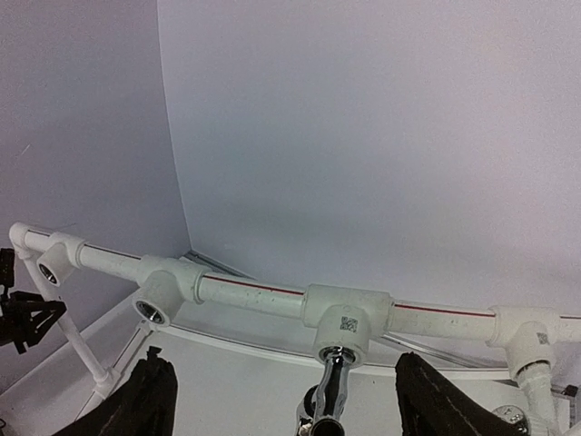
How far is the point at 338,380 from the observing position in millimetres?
177

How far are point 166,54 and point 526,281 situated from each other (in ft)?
3.00

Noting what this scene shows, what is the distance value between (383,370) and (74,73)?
881 millimetres

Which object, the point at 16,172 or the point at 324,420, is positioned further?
the point at 16,172

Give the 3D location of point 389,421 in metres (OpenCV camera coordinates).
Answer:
(0.194, 0.371, 0.469)

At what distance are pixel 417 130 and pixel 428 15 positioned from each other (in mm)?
182

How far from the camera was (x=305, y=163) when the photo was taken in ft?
1.96

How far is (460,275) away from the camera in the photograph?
0.52 meters

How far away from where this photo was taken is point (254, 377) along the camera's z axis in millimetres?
569

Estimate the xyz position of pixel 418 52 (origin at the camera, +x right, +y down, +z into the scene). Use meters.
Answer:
(0.201, -0.248, 0.393)

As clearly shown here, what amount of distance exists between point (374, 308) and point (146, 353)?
0.59m

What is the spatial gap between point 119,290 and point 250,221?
40.5 cm

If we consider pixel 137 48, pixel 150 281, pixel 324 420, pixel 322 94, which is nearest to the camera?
pixel 324 420

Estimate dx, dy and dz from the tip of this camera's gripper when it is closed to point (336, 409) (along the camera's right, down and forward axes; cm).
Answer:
(2.9, 6.2, 6.7)

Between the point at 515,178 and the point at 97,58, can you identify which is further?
the point at 97,58

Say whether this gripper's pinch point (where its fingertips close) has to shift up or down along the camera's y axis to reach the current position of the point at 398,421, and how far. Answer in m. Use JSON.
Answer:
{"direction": "down", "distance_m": 0.322}

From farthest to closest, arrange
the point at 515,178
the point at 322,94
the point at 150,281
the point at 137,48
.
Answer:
the point at 137,48 > the point at 322,94 > the point at 515,178 > the point at 150,281

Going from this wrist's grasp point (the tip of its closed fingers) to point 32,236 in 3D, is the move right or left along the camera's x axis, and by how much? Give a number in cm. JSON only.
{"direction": "left", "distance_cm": 31.9}

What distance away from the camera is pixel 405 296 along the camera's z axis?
23.84 inches

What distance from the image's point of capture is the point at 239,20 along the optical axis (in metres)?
0.52

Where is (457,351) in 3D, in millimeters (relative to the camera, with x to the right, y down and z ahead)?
(389, 300, 587)

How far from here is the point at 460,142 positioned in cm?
42.0

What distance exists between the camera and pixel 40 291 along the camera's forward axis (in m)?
0.36

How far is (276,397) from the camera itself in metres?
0.53

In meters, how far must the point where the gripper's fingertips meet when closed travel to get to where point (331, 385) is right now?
0.10

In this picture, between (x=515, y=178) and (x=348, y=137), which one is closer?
(x=515, y=178)

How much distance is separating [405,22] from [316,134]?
10.06 inches
